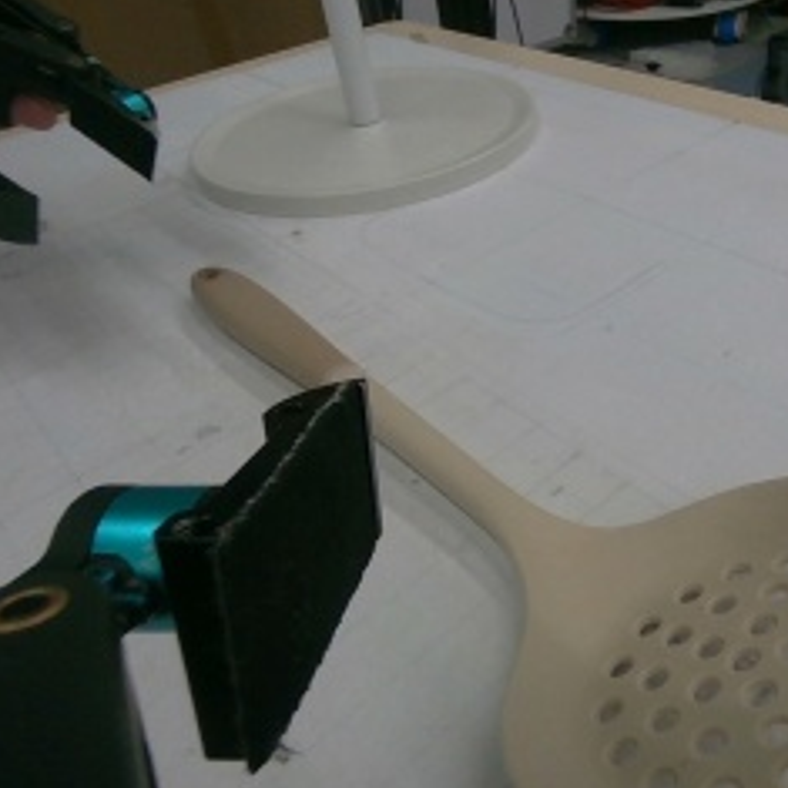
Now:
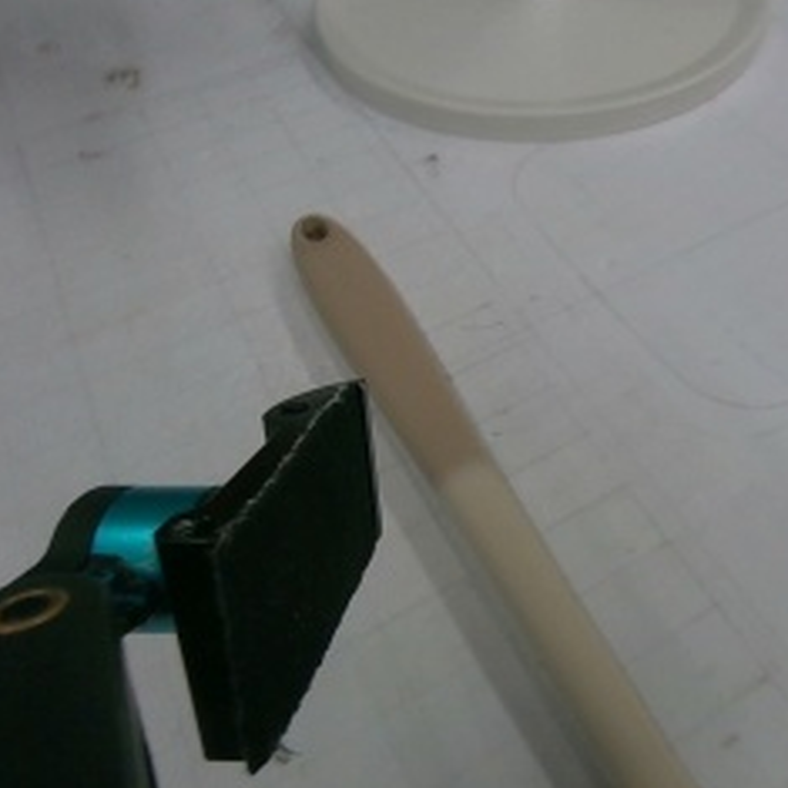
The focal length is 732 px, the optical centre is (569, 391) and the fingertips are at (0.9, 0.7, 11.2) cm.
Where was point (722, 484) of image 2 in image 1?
[535, 363]
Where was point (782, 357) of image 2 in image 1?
[570, 291]
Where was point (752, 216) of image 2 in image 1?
[540, 223]
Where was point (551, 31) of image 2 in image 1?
[378, 143]
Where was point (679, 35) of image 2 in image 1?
[473, 132]
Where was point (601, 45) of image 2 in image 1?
[416, 145]
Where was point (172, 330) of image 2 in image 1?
[98, 362]
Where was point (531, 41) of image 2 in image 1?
[363, 151]
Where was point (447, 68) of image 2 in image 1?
[302, 173]
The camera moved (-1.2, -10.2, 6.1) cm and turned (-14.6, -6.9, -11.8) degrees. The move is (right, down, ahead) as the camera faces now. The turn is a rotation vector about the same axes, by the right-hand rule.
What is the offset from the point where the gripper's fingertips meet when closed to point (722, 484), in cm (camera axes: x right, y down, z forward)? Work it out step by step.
Match in image 1: (535, 363)
Lens distortion: small
With the camera's turn undone = (535, 363) rotated by (14.6, 6.9, 11.8) degrees = (650, 174)
Parallax in y = 174 - 484 = -310 px
Pixels from centre = 174 - 391 = -217 px
Depth = (focal length × move down - pixels from centre × move ahead) / parallax = (732 × (-10.2) - (-217) × 6.1) / (-310) = (-7466.4 - (-1323.7)) / (-310) = -6142.7 / (-310) = 19.8 cm
Right of the camera = (x - centre x) × depth / focal length = (722 - 569) × 19.8 / 732 = 4.1 cm
Down from the camera = (y - centre y) × depth / focal length = (484 - 391) × 19.8 / 732 = 2.5 cm
Offset = (right, down, depth) - fingertips = (4.1, 2.5, 19.8) - (0.9, 0.7, 11.2) = (3.2, 1.8, 8.6) cm
Between the fingers? no
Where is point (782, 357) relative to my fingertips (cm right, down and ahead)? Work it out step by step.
Match in image 1: (570, 291)
Lens distortion: small
With the camera's turn undone = (570, 291) rotated by (14.6, 6.9, 11.8) degrees = (704, 101)
Parallax in y = 101 - 357 = -256 px
Pixels from centre = 101 - 391 = -290 px
Depth = (focal length × move down - pixels from centre × move ahead) / parallax = (732 × (-10.2) - (-290) × 6.1) / (-256) = (-7466.4 - (-1769)) / (-256) = -5697.4 / (-256) = 22.3 cm
Right of the camera = (x - centre x) × depth / focal length = (782 - 569) × 22.3 / 732 = 6.5 cm
Down from the camera = (y - centre y) × depth / focal length = (357 - 391) × 22.3 / 732 = -1.0 cm
Offset = (right, down, depth) - fingertips = (6.5, -1.0, 22.3) - (0.9, 0.7, 11.2) = (5.6, -1.7, 11.1) cm
Between the fingers? no
